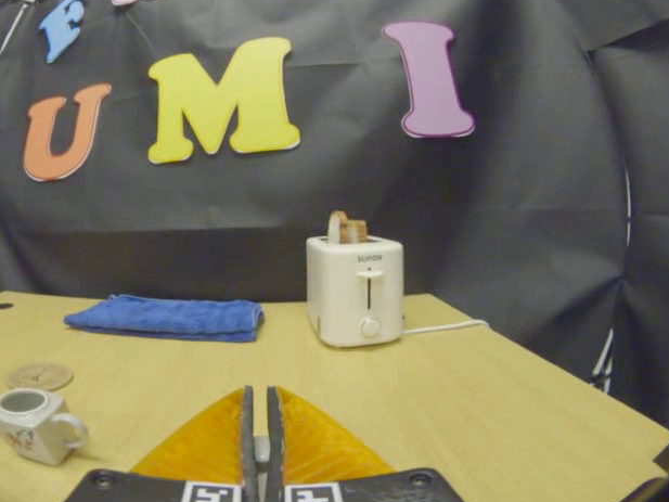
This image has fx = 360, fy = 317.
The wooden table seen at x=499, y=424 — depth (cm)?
26.9 centimetres

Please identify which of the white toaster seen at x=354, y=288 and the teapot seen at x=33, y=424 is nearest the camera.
The teapot

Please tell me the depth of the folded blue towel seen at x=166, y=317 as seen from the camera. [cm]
54.4 centimetres

